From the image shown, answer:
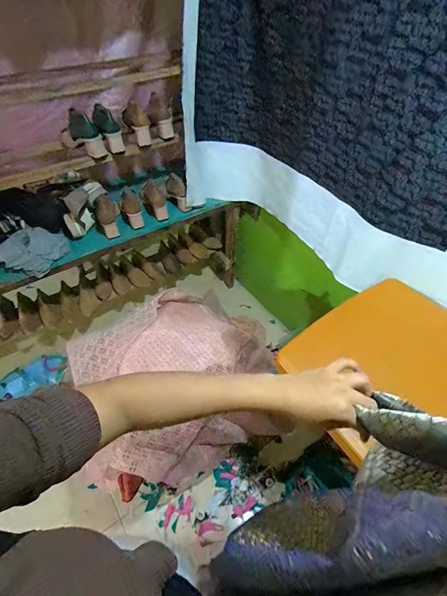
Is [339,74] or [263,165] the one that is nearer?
[339,74]

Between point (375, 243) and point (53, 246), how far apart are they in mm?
1030

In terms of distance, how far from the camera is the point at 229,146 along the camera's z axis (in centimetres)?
119.0

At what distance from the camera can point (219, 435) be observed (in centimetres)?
100.8

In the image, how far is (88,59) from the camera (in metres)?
1.097

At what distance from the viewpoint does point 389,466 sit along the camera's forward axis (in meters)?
0.370

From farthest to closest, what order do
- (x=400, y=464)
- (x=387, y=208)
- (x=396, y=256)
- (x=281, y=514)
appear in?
(x=396, y=256) → (x=387, y=208) → (x=281, y=514) → (x=400, y=464)

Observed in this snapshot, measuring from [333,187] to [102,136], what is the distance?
74.6 centimetres

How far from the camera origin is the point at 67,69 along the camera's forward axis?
3.319 feet

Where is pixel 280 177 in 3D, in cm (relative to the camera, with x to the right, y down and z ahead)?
(23.8, -50.0, 129.9)

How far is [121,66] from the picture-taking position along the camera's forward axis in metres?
1.111

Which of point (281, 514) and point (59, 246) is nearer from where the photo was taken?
point (281, 514)

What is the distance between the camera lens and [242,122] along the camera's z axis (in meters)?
1.151

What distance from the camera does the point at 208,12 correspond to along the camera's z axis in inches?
35.91

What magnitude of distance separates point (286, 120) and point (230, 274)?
32.49 inches

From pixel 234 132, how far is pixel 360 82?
0.503m

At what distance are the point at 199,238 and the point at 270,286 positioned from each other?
1.450 ft

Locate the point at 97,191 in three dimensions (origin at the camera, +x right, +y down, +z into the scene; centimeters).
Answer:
(-45.4, -38.4, 112.3)

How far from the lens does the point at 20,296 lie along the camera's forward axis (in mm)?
1433

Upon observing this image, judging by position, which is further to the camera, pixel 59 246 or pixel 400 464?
pixel 59 246

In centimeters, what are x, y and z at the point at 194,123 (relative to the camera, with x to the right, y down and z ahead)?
(-10.1, -59.9, 107.2)

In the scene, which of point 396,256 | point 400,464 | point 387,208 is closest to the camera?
point 400,464

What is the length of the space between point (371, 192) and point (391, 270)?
245 mm
